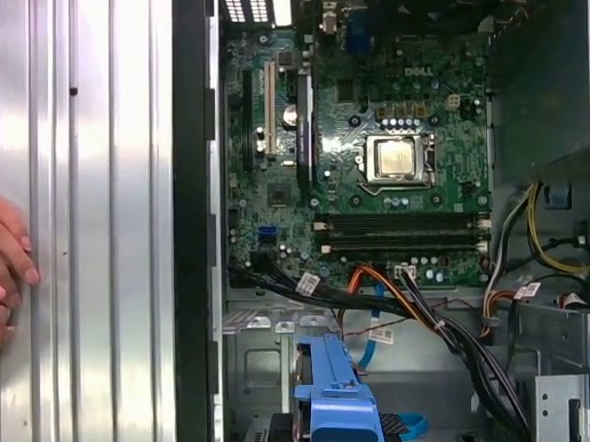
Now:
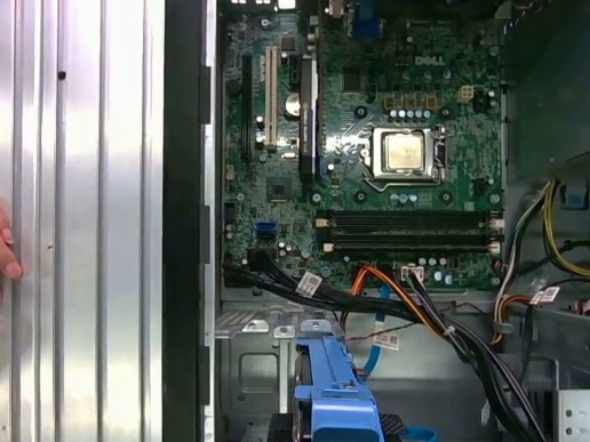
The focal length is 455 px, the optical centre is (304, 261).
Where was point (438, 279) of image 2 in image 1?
[430, 277]
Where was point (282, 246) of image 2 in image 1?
[283, 248]
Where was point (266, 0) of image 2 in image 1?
[264, 18]
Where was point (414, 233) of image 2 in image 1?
[406, 234]
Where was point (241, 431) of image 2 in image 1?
[247, 423]
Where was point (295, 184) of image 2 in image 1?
[294, 190]
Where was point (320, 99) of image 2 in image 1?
[316, 111]
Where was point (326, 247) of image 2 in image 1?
[324, 248]
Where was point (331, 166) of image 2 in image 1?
[327, 172]
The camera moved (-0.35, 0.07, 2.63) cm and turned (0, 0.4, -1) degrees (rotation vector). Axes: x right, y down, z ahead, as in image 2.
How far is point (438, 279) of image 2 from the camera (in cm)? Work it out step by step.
Match in image 1: (430, 277)
Lens distortion: small
Without the rotation = (430, 277) rotated by (0, -0.4, 1) degrees = (426, 279)
Shift in x = 426 - 438 = -12 px
Pixels from centre = 426 - 304 = 122 px
Depth = (focal length * move right - pixels from centre * move ahead) / shift = (455 * (-0.35) - 122 * 2.63) / (-12) = (-159.25 - 320.86) / (-12) = -480.11 / (-12) = 40.0 cm
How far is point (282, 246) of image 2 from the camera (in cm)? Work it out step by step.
Match in image 1: (283, 248)
Lens distortion: small
Without the rotation = (283, 248) rotated by (0, -0.4, 1) degrees = (280, 248)
Shift in x = 280 - 282 = -2 px, too small to triangulate
Depth by eye: about 39.6 cm
